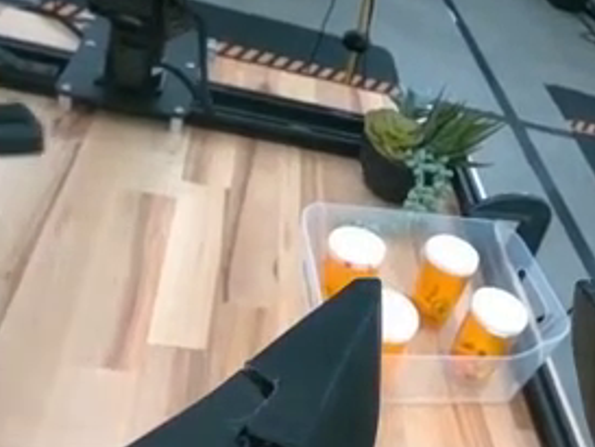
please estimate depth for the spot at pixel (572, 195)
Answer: 2.712 m
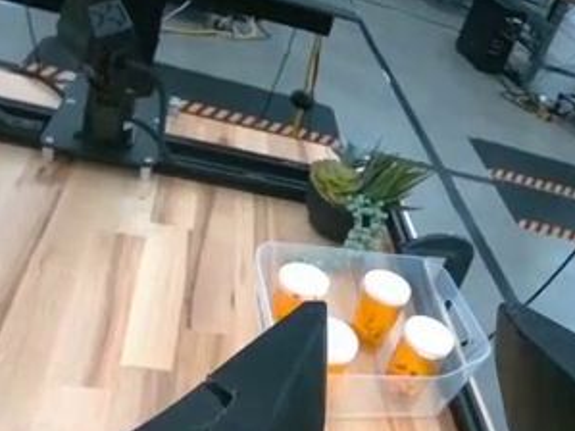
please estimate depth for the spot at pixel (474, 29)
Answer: 5.125 m
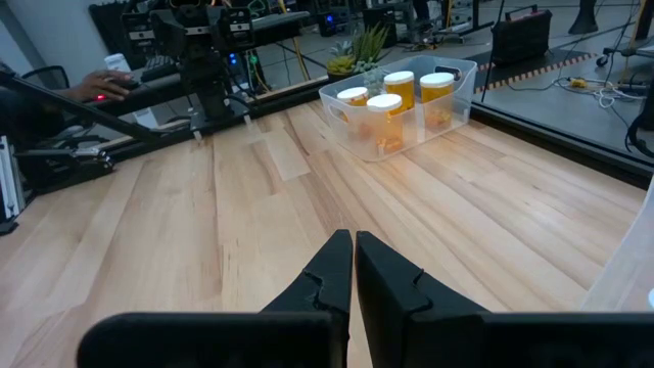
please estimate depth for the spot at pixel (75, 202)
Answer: 0.539 m
